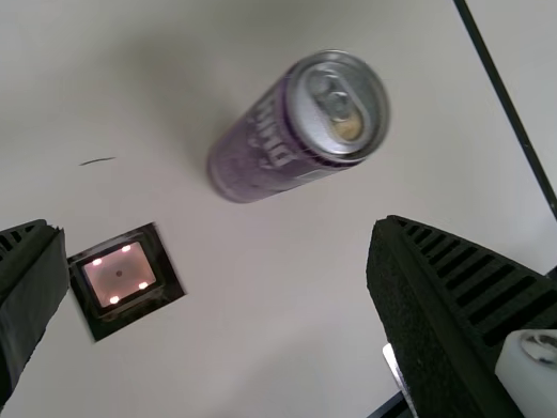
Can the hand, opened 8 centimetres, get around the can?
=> Yes.
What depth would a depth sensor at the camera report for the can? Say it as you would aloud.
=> Twenty-two centimetres.
